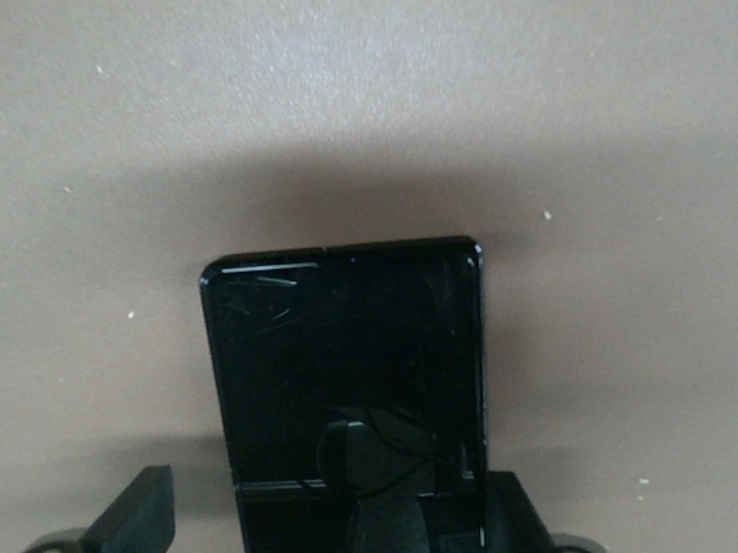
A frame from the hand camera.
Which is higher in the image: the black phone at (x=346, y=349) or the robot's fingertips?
In the image, the black phone at (x=346, y=349) appears higher than the robot's fingertips.
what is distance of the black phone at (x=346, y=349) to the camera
About 13 cm from the camera.
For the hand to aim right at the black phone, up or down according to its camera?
Should be up.
